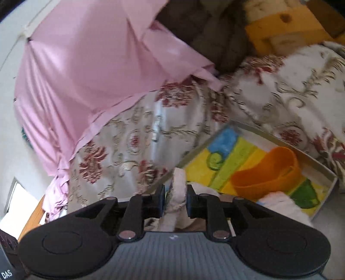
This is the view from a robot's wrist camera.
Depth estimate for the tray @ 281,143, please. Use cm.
Somewhere near 18.7 cm.
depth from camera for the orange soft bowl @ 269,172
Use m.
Looks like 0.167 m.
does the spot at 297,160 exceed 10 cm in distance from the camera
yes
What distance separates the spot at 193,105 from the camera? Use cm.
The camera is 40.4 cm from the spot at 193,105.
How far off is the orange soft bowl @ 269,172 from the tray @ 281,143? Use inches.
Estimated: 2.1 in.
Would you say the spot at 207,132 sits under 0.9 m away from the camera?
yes
